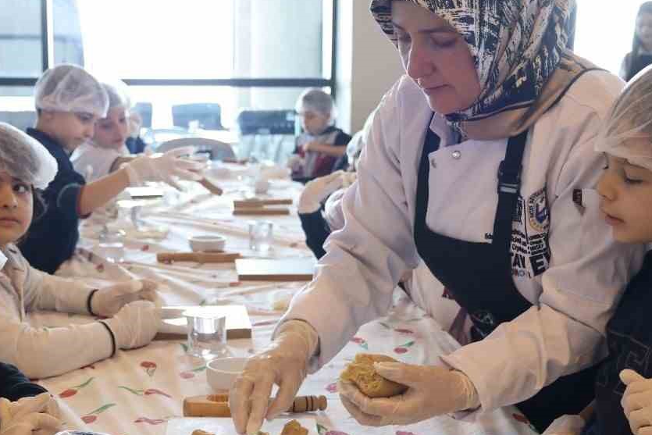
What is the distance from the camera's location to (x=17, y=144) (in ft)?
6.93

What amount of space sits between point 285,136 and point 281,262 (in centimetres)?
488

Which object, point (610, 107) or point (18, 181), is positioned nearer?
point (610, 107)

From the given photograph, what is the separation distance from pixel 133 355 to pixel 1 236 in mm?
415

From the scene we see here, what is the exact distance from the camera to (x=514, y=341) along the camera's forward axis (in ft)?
4.72

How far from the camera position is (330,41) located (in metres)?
7.49

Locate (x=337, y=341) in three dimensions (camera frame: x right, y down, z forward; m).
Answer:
(0.02, 0.21, 1.67)

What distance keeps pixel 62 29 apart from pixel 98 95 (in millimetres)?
3929

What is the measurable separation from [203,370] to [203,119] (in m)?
5.74

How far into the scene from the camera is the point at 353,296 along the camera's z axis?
5.68 feet

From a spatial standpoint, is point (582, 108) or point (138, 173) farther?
point (138, 173)

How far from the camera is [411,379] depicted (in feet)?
4.38

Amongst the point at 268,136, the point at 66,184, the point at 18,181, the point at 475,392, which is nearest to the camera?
the point at 475,392

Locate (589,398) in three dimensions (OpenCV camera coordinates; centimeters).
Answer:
(44, 30, 164)

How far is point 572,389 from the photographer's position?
1.64 meters

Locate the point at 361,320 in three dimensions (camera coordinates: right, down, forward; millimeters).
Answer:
(63, 186, 1755)

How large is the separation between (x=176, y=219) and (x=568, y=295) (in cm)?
255

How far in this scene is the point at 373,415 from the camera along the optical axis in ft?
4.34

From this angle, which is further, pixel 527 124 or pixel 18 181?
pixel 18 181

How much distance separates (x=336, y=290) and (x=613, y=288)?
47 cm

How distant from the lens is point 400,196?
1.77 m

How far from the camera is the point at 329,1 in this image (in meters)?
7.45

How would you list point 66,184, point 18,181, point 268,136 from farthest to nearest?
1. point 268,136
2. point 66,184
3. point 18,181
